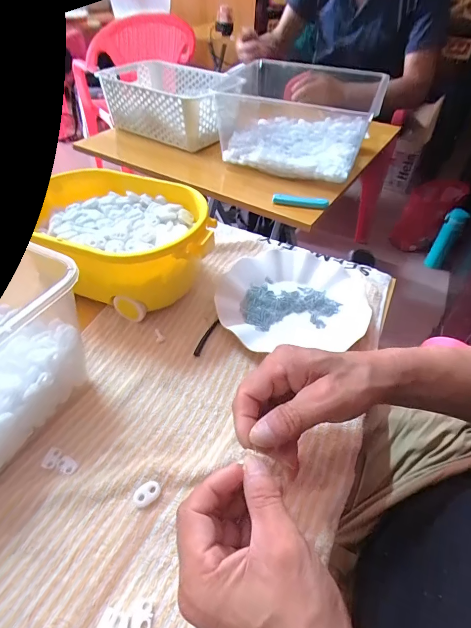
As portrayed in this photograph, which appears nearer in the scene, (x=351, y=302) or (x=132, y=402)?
(x=132, y=402)

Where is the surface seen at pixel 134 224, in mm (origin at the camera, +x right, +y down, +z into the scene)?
(-125, -111, 438)

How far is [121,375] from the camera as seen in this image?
373mm

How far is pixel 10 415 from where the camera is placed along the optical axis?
0.278 m

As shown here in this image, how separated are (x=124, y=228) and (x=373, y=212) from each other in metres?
1.276

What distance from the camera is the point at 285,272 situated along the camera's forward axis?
48.0 centimetres

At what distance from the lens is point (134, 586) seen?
252 mm

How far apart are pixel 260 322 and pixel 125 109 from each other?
673 mm

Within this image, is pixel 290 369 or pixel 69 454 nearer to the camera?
pixel 290 369

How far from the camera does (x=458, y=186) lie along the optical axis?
4.339ft

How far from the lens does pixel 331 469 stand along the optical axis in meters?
0.312

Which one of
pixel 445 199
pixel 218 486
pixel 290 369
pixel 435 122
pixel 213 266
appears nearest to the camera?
pixel 218 486

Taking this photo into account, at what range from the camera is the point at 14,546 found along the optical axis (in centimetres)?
26.6

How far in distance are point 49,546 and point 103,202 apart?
0.386m

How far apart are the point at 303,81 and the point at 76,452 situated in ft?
3.367

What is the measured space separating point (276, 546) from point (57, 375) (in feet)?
0.733

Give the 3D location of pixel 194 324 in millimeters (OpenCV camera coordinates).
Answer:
(-51, 13, 430)

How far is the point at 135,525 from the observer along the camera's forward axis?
27.8cm

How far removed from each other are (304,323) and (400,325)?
987mm

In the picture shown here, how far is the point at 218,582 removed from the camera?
0.606 ft

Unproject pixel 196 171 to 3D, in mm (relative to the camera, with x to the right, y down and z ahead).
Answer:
(-80, -290, 713)

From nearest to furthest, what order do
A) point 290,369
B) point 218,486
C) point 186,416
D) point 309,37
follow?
point 218,486
point 290,369
point 186,416
point 309,37

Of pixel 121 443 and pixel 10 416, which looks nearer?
pixel 10 416
